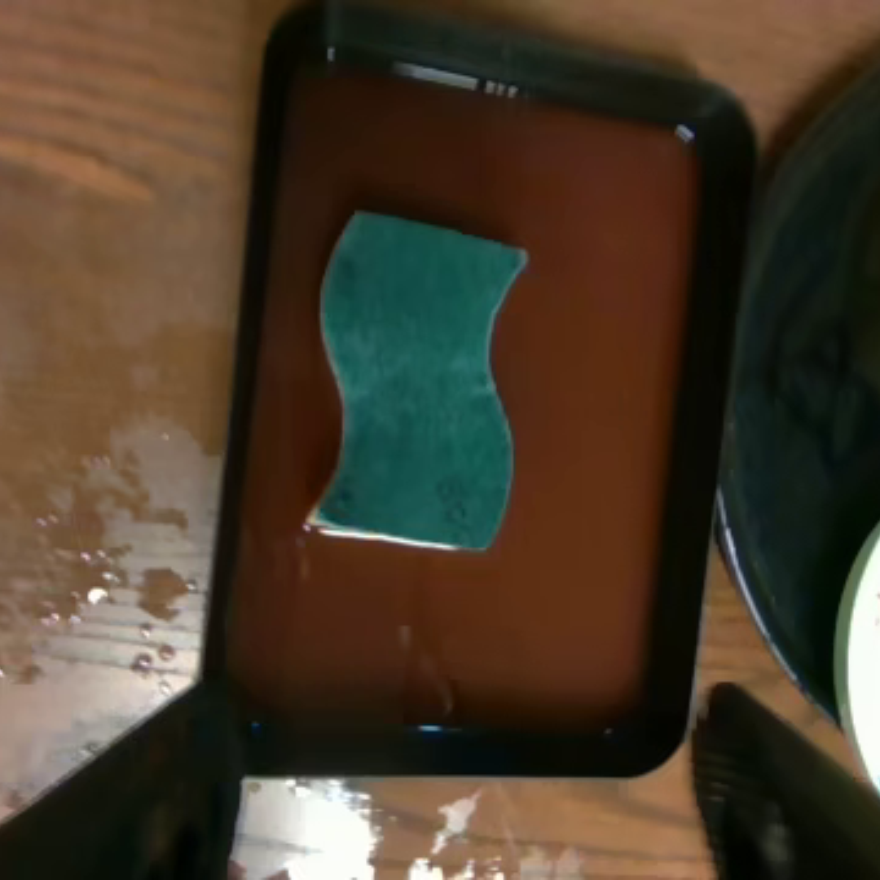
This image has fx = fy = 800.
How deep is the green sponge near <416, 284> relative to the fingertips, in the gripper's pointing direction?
0.213 meters
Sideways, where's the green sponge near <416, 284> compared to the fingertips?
left: 0.019 meters
